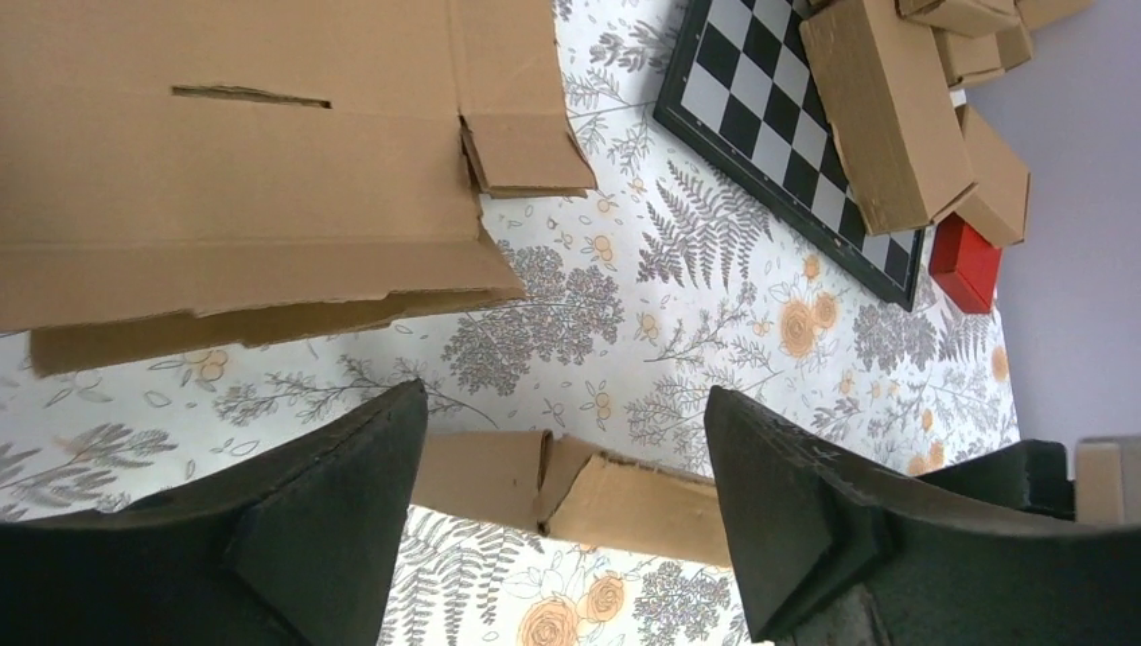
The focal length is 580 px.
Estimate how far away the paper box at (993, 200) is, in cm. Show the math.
True size ≈ 11.3 cm
Endpoints: (993, 129), (993, 245)
Apparent size = 245 − 129 = 116 px
Distance = focal length × true size ÷ apparent size = 580 × 11.3 ÷ 116 = 56.5 cm
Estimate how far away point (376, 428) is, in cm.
11.4
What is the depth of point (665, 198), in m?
0.390
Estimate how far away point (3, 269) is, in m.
0.185
